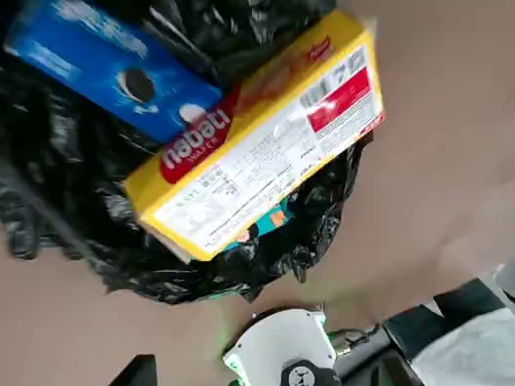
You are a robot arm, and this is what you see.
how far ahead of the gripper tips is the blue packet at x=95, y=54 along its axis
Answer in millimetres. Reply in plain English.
In the pointing direction, the distance still to close between the jaws and the blue packet at x=95, y=54 is 70 millimeters.
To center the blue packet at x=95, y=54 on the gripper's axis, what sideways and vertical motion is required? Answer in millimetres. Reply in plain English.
Pointing the fingers straight at the blue packet at x=95, y=54 calls for a shift of 102 millimeters left and 146 millimeters up.
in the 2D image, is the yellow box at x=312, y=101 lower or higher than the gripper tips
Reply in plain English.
The yellow box at x=312, y=101 is higher in the 2D image.
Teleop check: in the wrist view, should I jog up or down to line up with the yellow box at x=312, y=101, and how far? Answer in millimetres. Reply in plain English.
In the wrist view, the vertical jog that puts the tool tip in line with the yellow box is 131 millimeters up.
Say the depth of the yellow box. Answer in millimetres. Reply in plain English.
The camera's distance to the yellow box comes out to 262 millimeters.
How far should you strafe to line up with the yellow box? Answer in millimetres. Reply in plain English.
Relative to the jaws, the side-to-side position of the yellow box is 21 millimeters right.
